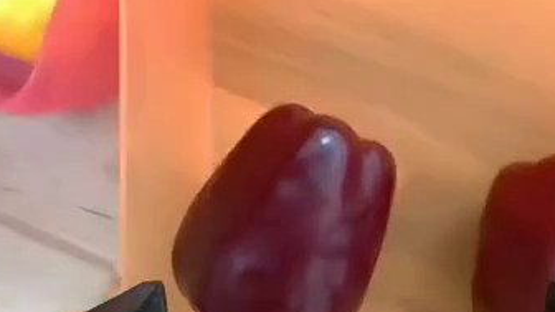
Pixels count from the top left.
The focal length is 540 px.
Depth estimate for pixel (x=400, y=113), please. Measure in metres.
0.222
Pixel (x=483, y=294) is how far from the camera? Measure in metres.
0.184
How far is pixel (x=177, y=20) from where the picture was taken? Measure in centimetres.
21.6
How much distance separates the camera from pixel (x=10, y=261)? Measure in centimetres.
24.9
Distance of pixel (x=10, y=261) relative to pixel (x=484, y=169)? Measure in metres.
0.213
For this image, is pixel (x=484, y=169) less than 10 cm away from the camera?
nope
